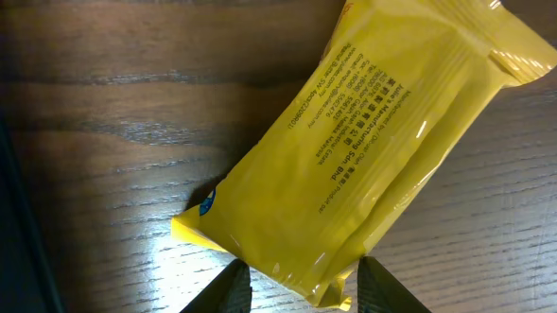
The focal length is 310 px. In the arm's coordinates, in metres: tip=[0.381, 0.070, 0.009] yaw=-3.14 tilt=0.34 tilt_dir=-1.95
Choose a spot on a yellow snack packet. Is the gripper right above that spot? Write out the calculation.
Yellow snack packet: pixel (307, 202)
Going straight down, the gripper lands at: (299, 281)
Error right in the image: about 0.003 m
Error up in the image: about 0.024 m
Image right, in the arm's axes = (cos(yaw), sin(yaw)) = (cos(-3.14), sin(-3.14)) = (-1.000, -0.002)
Image up, in the arm's axes = (-sin(yaw), cos(yaw)) = (0.002, -1.000)
Move = error right * image right + error up * image up = 0.003 * (-1.000, -0.002) + 0.024 * (0.002, -1.000) = (-0.003, -0.024) m
Goal = tip + move = (0.381, 0.070) + (-0.003, -0.024) = (0.378, 0.046) m
Distance to move = sqrt((-0.003)^2 + (-0.024)^2) = 0.024 m
Lined up (within 0.02 m)? 0.024 >= 0.02, so no
